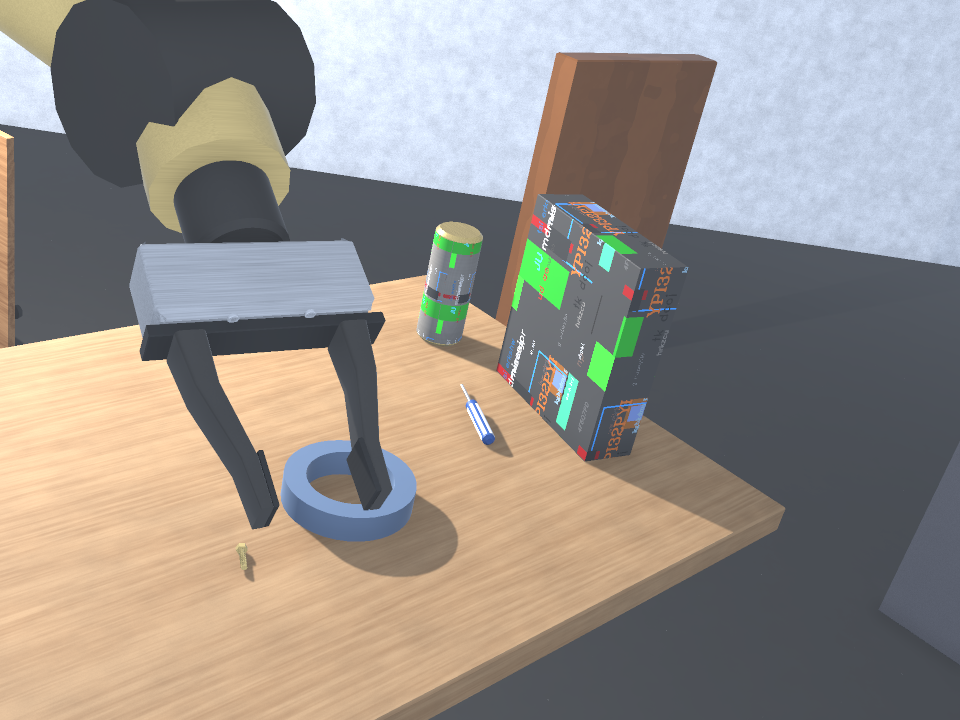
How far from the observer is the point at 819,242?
4.55 meters

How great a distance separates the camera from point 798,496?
8.742ft

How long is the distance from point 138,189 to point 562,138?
5.550 ft

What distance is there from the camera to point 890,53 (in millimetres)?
4178

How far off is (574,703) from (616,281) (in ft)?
3.71

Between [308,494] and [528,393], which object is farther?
[528,393]

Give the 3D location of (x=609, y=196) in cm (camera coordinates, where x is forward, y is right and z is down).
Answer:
(282.6, 34.7, -43.8)

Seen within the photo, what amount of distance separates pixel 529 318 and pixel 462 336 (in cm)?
14.6

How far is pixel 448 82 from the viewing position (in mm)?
4011

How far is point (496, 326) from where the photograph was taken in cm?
127.6

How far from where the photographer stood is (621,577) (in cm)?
89.0

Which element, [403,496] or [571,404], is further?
[571,404]

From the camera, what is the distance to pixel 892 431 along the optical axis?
3.10 meters

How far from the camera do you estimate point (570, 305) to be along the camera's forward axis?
104.2cm

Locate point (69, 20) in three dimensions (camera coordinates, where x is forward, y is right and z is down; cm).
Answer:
(48.8, -19.0, -15.7)

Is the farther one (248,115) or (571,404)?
(571,404)

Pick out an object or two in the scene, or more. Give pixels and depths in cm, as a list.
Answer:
- can (449, 283): 116.0 cm

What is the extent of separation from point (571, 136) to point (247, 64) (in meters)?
2.17
